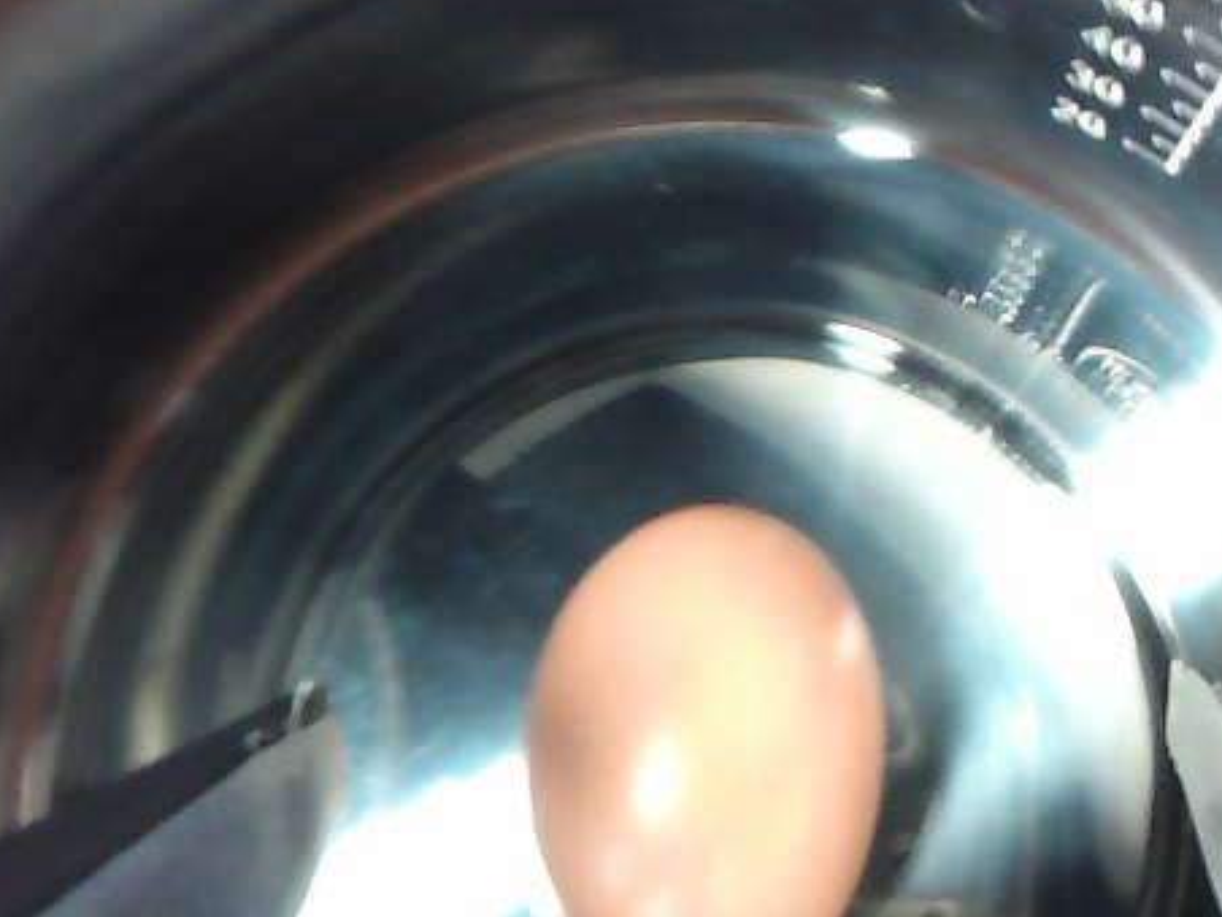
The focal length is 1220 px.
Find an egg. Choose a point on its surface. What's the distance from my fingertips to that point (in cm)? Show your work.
Where the fingertips would meet: at (766, 718), depth ≈ 13.4 cm
Egg: at (698, 761), depth ≈ 12.5 cm
Ahead = object depth - fingertip depth = 12.5 - 13.4 = -0.9 cm
Right of the fingertips ≈ -0.7 cm
Down from the fingertips ≈ 0.3 cm
Total distance = √(ahead² + right² + down²) = √((-0.9)² + (-0.7)² + 0.3²) = 1.2 cm
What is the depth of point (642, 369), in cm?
20.1
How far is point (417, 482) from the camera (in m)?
0.192
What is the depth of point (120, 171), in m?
0.132
